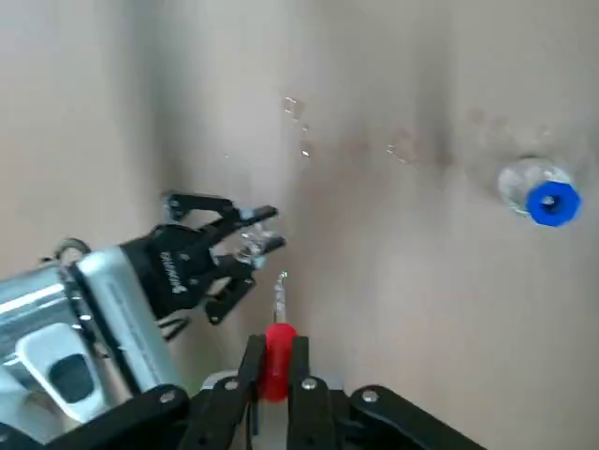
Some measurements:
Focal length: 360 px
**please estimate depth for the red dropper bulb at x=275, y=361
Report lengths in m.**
0.142 metres

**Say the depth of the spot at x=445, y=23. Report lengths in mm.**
369 millimetres

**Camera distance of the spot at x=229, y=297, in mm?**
358 millimetres

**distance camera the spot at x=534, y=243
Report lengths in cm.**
38.9 centimetres

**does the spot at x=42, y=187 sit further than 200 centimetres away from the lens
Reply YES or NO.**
NO

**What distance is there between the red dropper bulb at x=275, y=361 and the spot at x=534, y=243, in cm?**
36.3 centimetres

